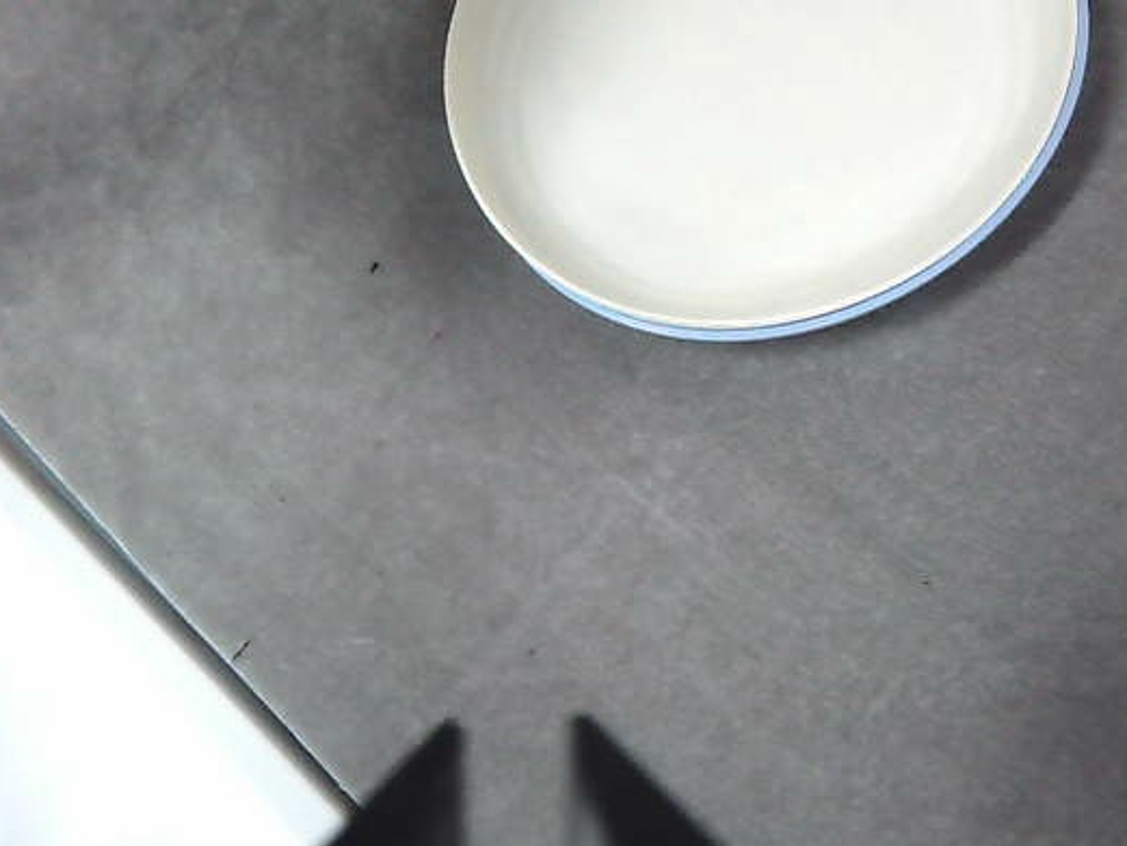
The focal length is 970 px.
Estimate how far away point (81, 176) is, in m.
0.45
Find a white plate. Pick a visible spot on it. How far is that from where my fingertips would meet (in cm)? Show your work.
Where the fingertips would meet: pixel (520, 750), depth ≈ 12.3 cm
White plate: pixel (756, 141), depth ≈ 34.1 cm
Ahead = object depth - fingertip depth = 34.1 - 12.3 = 21.8 cm
Right of the fingertips ≈ 8.4 cm
Down from the fingertips ≈ -16.0 cm
Straight-line distance = √(ahead² + right² + down²) = √(21.8² + 8.4² + (-16.0)²) = 28.3 cm
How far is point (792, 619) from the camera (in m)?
0.31
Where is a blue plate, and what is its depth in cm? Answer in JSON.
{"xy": [1019, 200], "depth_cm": 29.0}
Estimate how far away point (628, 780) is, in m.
0.10
